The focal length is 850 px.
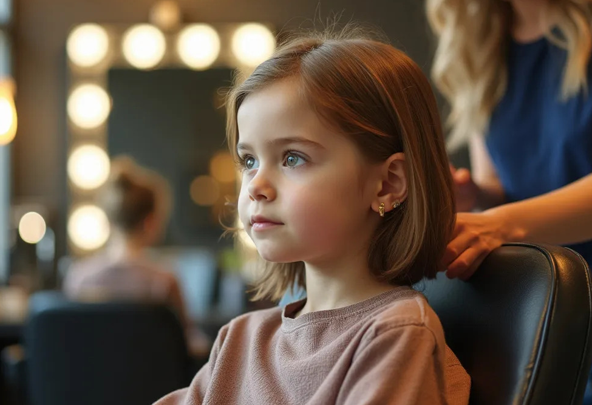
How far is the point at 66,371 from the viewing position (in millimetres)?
2466

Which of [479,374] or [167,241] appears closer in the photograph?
[479,374]

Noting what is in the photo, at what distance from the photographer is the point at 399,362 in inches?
34.0

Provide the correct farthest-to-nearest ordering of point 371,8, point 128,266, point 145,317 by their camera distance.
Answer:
point 371,8 → point 128,266 → point 145,317

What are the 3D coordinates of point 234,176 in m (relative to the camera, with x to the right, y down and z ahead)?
(-0.31, -0.13, 4.26)

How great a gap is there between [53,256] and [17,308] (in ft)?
2.48

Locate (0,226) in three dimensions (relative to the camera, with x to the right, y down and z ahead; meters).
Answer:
(-1.49, 0.12, 4.32)

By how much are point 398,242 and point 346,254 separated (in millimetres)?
64

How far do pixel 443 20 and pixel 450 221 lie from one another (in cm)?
69

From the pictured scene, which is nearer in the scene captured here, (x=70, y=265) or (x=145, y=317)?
(x=145, y=317)

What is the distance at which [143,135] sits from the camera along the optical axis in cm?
435

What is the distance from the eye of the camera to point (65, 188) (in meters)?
4.41

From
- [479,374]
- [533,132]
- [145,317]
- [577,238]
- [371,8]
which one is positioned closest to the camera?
[479,374]

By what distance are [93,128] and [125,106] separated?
0.68ft

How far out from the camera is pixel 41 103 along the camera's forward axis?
174 inches

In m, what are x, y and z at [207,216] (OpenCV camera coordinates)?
(-0.44, 0.07, 4.27)

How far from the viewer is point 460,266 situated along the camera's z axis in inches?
39.5

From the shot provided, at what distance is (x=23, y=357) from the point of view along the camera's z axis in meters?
2.97

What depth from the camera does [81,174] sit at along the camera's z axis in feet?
14.5

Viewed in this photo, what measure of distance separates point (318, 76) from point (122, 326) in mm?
1535

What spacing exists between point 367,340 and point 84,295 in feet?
6.21

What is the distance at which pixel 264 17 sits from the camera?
13.6ft
